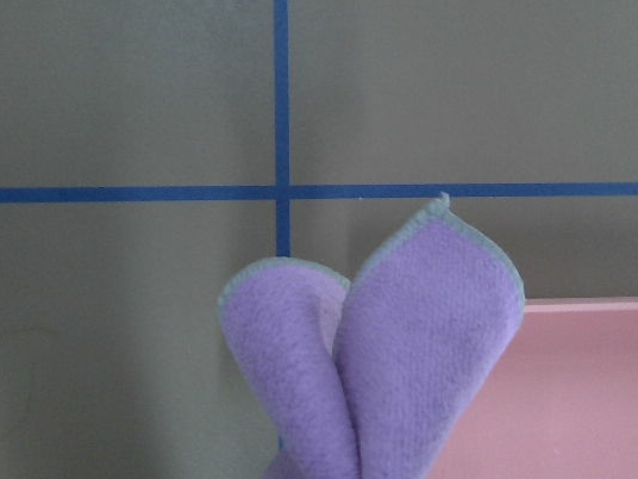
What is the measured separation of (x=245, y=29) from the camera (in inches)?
15.21

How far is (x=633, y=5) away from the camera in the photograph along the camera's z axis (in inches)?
17.11

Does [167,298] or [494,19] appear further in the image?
[494,19]

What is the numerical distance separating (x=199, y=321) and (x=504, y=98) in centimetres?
27.8

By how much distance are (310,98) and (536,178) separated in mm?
182

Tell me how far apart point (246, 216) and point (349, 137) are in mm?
93

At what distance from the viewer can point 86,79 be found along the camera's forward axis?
369 millimetres

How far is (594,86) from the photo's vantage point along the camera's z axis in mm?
429

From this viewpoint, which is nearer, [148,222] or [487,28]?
[148,222]

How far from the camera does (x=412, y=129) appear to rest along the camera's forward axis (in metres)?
0.406

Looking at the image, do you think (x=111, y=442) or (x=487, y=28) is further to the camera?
(x=487, y=28)

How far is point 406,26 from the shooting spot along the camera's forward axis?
40.5 centimetres

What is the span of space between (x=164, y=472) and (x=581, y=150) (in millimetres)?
388

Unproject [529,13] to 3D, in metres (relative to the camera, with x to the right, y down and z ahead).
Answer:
(0.159, -0.171, 0.421)

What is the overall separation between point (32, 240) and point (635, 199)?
1.462 feet

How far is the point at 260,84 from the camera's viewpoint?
0.388m

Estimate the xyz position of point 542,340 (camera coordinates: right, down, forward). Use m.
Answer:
(0.168, 0.076, 0.419)

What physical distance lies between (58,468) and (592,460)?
15.25 inches

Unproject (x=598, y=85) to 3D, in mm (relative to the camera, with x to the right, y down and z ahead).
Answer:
(216, -119, 430)

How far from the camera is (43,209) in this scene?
36.5cm

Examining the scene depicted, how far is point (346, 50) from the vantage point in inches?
15.67
